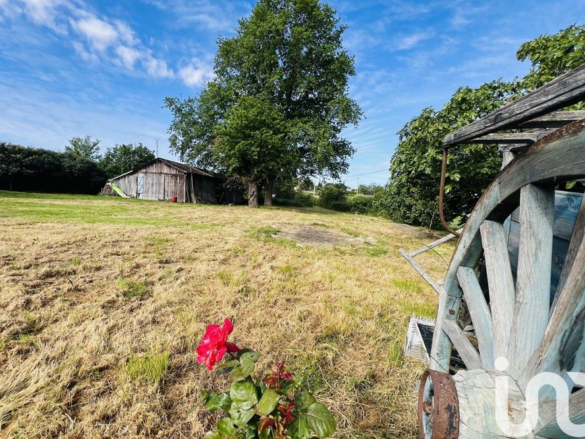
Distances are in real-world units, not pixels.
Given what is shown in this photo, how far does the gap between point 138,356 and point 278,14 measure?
2532cm

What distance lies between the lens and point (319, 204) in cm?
3374

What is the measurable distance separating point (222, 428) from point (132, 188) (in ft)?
87.7

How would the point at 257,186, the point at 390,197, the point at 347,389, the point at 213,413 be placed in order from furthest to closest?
the point at 257,186, the point at 390,197, the point at 347,389, the point at 213,413

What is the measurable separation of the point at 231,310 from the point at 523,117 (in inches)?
113

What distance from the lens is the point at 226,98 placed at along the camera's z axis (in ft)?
68.1

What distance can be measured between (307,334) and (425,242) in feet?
28.6

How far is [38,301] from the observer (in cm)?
253

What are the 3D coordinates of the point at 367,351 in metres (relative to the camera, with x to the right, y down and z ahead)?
(0.71, 1.28, 2.41)

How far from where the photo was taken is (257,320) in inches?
108

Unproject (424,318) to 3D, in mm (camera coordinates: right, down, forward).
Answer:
(1507, 1147, 2958)

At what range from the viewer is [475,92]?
21.7ft

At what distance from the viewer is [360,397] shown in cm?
186

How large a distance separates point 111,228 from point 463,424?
786 cm

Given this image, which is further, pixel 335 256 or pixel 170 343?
pixel 335 256

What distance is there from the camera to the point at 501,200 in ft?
4.13

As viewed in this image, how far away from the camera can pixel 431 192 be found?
8.32 m

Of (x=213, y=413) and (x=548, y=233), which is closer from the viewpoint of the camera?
(x=548, y=233)

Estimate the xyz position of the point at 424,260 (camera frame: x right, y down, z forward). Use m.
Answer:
(3.27, 1.03, 6.45)

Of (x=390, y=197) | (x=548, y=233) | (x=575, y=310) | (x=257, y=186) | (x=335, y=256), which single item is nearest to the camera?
(x=575, y=310)

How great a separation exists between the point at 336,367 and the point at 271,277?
208 cm

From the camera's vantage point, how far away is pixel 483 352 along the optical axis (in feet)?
4.39

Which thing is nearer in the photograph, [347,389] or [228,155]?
[347,389]
